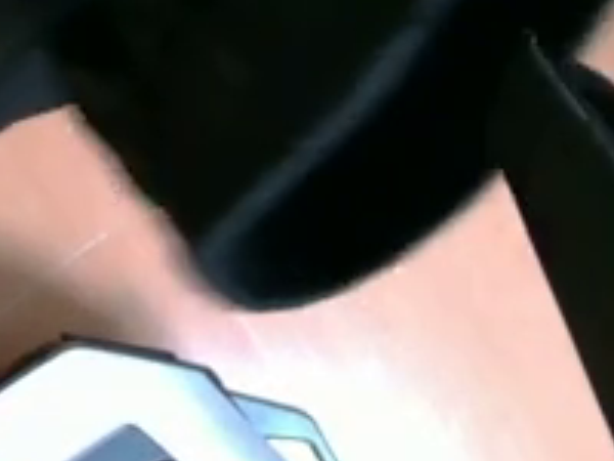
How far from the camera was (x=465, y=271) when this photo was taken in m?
1.530

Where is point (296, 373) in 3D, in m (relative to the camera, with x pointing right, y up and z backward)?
(-0.021, -0.189, -1.407)

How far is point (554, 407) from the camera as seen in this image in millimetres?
1585

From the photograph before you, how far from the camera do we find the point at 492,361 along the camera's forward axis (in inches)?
60.77

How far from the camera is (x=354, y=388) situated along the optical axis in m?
1.446

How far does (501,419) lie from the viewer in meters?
1.547

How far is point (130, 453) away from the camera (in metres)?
1.020

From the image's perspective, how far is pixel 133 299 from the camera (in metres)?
1.303

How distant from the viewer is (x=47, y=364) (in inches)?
38.36

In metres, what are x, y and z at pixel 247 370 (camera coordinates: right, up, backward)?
(-0.084, -0.183, -1.373)

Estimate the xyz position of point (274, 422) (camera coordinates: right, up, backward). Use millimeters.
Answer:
(-40, -203, -1120)

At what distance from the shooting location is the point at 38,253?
1.247 m
